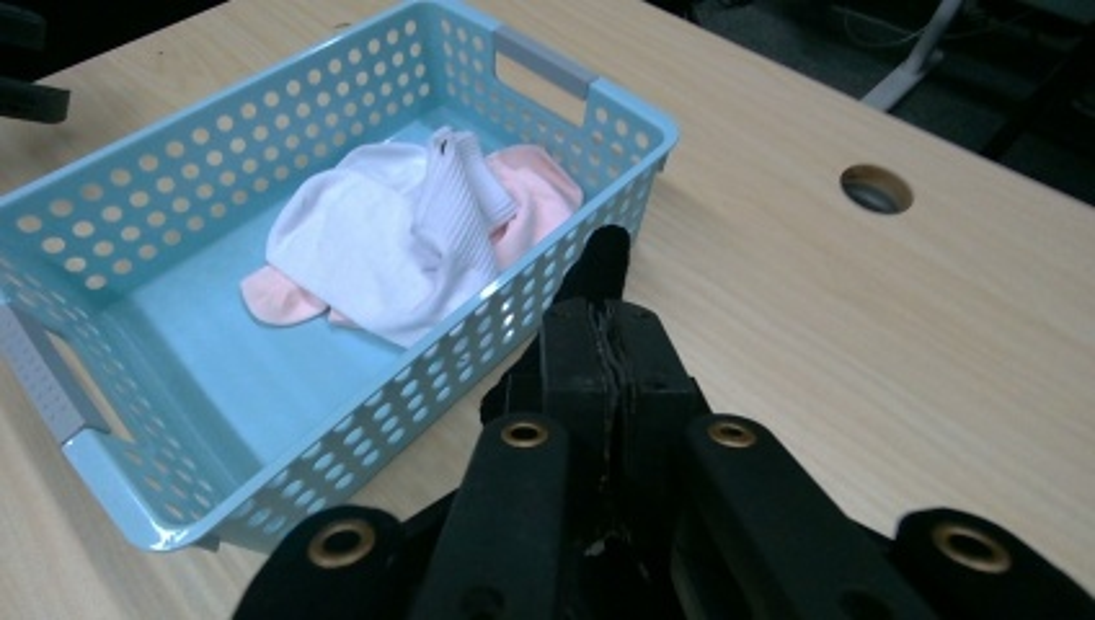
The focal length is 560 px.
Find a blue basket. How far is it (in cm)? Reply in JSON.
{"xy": [225, 419], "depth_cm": 29.2}
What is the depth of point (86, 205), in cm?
28.8
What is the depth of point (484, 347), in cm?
27.9
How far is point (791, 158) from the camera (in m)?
0.406
